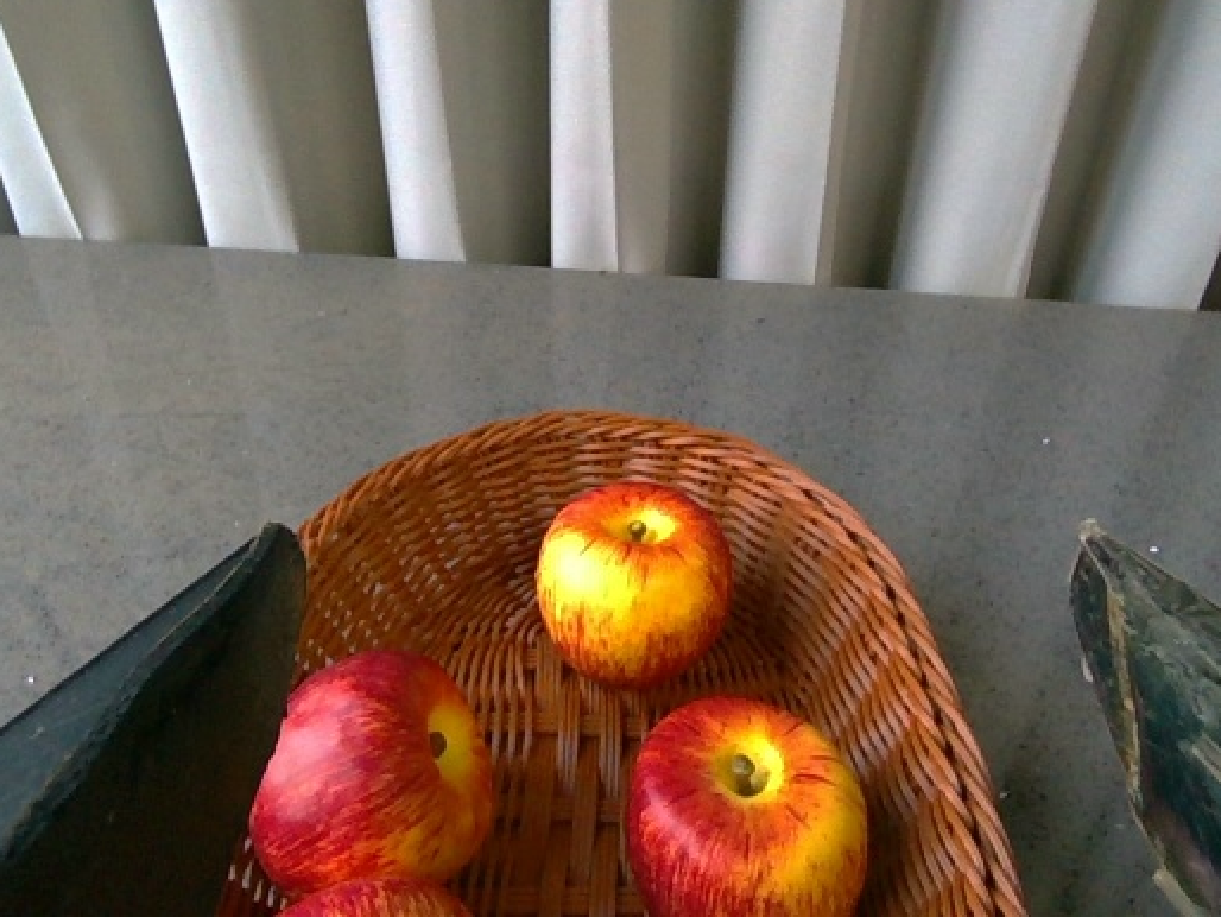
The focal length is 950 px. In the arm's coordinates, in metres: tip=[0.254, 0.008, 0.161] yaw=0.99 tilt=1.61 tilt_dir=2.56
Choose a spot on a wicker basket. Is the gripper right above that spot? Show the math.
Wicker basket: pixel (421, 554)
Spot straight below the gripper: below the image
Gap right in the image ≈ -0.075 m
Gap up in the image ≈ 0.236 m
Image right, in the arm's axes = (cos(yaw), sin(yaw)) = (cos(0.99), sin(0.99)) = (0.549, 0.836)
Image up, in the arm's axes = (-sin(yaw), cos(yaw)) = (-0.836, 0.549)
Move = gap right · image right + gap up · image up = -0.075 · (0.549, 0.836) + 0.236 · (-0.836, 0.549) = (-0.238, 0.067) m
New position = tip + move = (0.254, 0.008) + (-0.238, 0.067) = (0.016, 0.075) m
Length of the move = √((-0.238)² + 0.067²) = 0.247 m
Lined up (within 0.02 m)? 0.247 ≥ 0.02, so no
